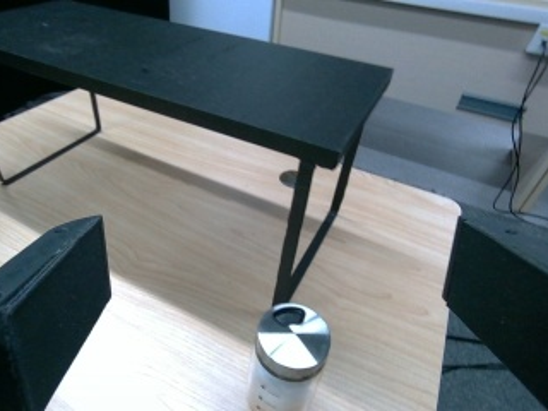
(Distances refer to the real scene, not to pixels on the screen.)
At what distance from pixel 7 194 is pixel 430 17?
1.642 m

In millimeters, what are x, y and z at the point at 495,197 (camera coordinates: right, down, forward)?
(1115, -39, 1974)

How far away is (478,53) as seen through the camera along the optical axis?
1558 millimetres

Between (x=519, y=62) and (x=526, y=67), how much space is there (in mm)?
34

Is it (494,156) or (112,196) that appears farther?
(494,156)

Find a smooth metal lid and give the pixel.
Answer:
(293, 329)

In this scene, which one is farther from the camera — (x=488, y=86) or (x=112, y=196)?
(x=488, y=86)

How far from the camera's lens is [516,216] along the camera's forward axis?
1.875m

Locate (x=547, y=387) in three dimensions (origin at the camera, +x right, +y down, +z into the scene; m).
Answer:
(0.049, 0.033, 0.072)

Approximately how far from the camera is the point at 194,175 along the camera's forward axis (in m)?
0.508

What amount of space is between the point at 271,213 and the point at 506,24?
1496mm

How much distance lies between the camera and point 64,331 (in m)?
0.068

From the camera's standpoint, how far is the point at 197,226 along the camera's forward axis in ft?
1.422

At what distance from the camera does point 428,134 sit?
2410 millimetres

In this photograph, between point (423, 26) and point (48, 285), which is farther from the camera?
point (423, 26)

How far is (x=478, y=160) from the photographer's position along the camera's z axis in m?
2.239

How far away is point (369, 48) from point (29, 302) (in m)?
1.852

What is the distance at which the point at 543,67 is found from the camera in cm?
152.1
